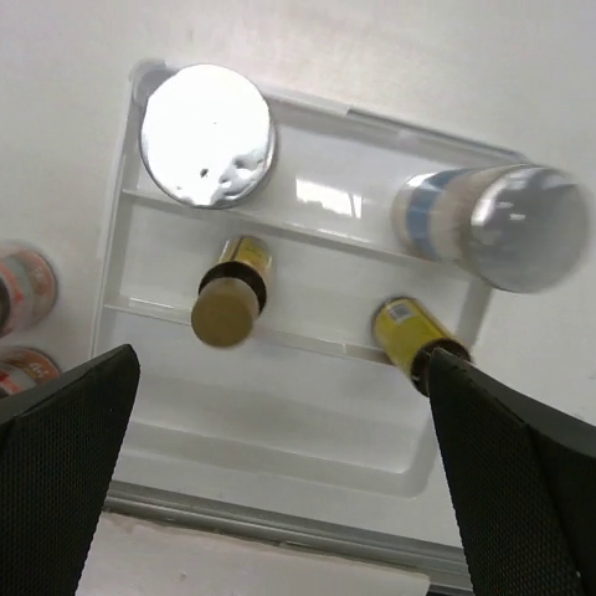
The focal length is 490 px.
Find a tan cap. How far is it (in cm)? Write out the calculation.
Location: (225, 309)
Edges: (210, 345), (239, 279)
Span in pixels = √((239 - 210)² + (345 - 279)²) = 72 px
Actual span ≈ 3.3 cm
Depth = focal length × actual span / span in pixels = 490 × 3.3 / 72 = 22.5 cm
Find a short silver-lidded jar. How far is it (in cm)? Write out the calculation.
Location: (209, 135)
Edges: (195, 207), (223, 67)
Span in pixels = √((223 - 195)² + (207 - 67)²) = 143 px
Actual span ≈ 5.8 cm
Depth = focal length × actual span / span in pixels = 490 × 5.8 / 143 = 19.9 cm
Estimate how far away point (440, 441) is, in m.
0.14
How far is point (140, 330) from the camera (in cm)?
37.1
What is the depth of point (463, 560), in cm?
43.8
